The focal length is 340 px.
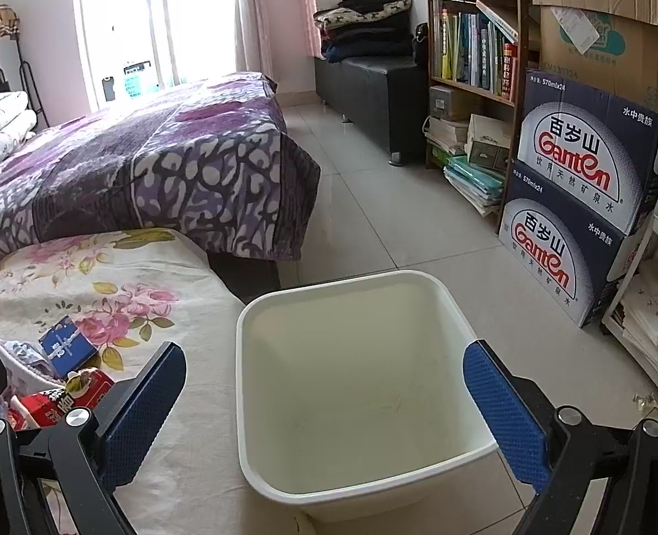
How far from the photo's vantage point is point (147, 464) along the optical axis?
219 millimetres

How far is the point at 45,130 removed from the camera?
60.71 inches

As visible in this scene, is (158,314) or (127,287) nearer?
(158,314)

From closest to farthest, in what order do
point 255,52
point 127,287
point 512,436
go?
point 512,436 → point 127,287 → point 255,52

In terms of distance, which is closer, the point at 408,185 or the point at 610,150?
the point at 610,150

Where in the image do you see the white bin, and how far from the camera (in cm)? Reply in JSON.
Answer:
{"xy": [360, 383], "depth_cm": 46.4}

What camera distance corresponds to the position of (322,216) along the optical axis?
3.352 feet

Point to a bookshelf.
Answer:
(476,12)

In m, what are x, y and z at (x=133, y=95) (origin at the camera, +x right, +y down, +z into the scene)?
(-1.580, -1.361, 2.164)

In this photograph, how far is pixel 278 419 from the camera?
0.40 m

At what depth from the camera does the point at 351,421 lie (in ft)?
1.51

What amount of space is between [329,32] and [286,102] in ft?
2.87

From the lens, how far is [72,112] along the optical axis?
193.0 cm

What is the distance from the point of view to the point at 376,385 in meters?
0.47

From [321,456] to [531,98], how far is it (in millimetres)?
811

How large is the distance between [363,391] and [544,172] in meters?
0.61

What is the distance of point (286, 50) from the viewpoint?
2.10 meters

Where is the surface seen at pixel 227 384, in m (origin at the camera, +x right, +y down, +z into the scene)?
(-0.091, 0.106, 0.285)

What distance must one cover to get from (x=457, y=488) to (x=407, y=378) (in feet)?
0.64
